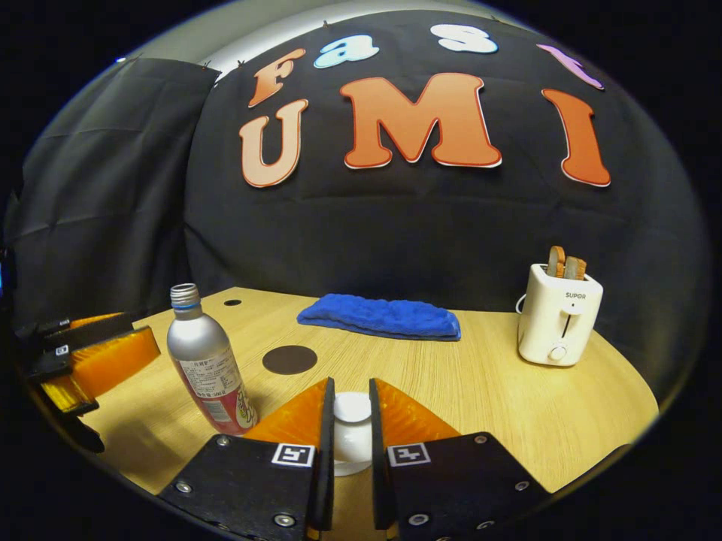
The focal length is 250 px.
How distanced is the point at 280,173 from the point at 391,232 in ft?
1.324

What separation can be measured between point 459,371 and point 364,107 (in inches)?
27.91

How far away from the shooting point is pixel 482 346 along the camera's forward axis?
40.2 cm

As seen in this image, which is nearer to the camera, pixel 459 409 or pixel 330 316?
pixel 459 409

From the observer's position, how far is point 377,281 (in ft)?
2.105

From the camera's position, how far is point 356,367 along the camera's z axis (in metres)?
0.363

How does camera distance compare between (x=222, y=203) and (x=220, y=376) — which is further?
(x=222, y=203)

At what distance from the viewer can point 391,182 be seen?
1.786 feet

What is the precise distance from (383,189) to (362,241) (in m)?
0.162

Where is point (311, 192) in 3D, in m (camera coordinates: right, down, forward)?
(-0.136, -0.248, 0.634)

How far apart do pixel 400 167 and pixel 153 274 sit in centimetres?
95.8

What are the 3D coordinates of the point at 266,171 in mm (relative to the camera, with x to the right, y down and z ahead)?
(-303, -370, 683)

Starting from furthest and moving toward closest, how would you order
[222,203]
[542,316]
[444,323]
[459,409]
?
[222,203] → [444,323] → [542,316] → [459,409]

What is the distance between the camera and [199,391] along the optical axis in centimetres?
15.5

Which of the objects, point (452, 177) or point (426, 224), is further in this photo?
point (426, 224)

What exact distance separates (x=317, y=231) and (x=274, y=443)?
63.7cm

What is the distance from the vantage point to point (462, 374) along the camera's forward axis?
0.323 metres

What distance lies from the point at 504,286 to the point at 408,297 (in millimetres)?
255

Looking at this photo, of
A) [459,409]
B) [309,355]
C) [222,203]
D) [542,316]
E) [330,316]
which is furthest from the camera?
[222,203]

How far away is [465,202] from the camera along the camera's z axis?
1.596 ft

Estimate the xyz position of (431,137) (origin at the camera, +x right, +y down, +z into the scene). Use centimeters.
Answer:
(16.7, -35.1, 46.2)

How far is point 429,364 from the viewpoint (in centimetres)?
36.3

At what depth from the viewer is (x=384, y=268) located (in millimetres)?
623
